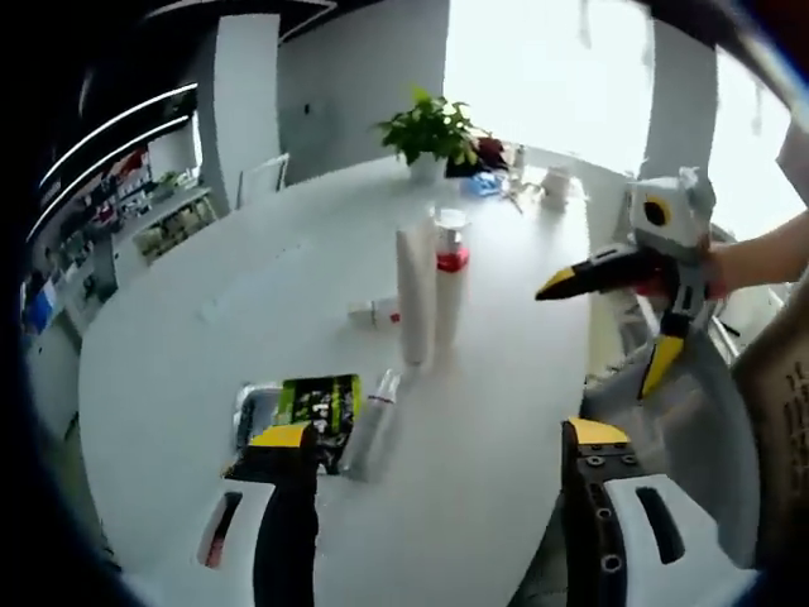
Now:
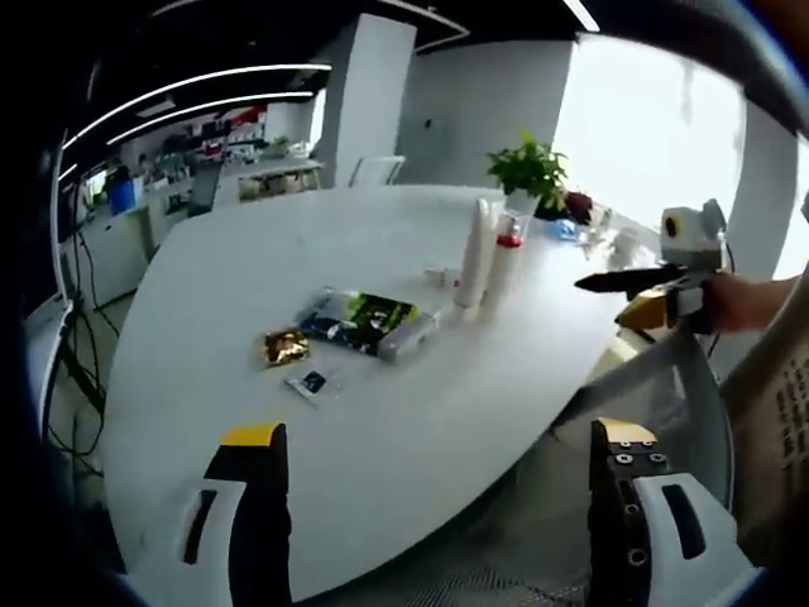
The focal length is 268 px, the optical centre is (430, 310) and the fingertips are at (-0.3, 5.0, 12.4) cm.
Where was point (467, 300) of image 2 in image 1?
[418, 355]
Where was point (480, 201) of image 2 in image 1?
[401, 227]
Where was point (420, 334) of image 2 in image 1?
[382, 427]
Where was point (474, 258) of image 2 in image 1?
[414, 305]
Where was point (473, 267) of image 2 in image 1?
[416, 316]
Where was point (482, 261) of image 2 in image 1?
[425, 305]
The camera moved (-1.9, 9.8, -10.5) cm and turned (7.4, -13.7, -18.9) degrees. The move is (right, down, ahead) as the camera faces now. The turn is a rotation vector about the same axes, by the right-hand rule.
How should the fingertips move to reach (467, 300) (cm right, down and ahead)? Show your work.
In image 1: (418, 355)
Lens distortion: small
Corrected for the turn = (418, 355) rotated by (-7.4, 13.7, 18.9) degrees = (462, 396)
Disparity in y = 396 - 300 = 96 px
Pixels from centre = 396 - 310 = 86 px
Depth = (focal length * move down - pixels from centre * move ahead) / disparity = (268 * 9.8 - 86 * (-10.5)) / 96 = (2626.4 - (-903)) / 96 = 3529.4 / 96 = 36.8 cm
Right of the camera ~ 5.0 cm
Down from the camera ~ -1.5 cm
From the fingertips = (right, down, depth) - fingertips = (5.0, -1.5, 36.8) - (-0.3, 5.0, 12.4) = (5.3, -6.5, 24.4) cm
Between the fingers? no
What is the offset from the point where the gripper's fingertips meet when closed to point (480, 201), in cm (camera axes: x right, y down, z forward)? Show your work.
In image 1: (401, 227)
Lens distortion: too large to triangulate
Estimated depth ~ 28.6 cm
Right of the camera ~ 5.8 cm
Down from the camera ~ -12.5 cm
From the fingertips = (right, down, depth) - fingertips = (5.8, -12.5, 28.6) - (-0.3, 5.0, 12.4) = (6.1, -17.5, 16.2) cm
Between the fingers? no
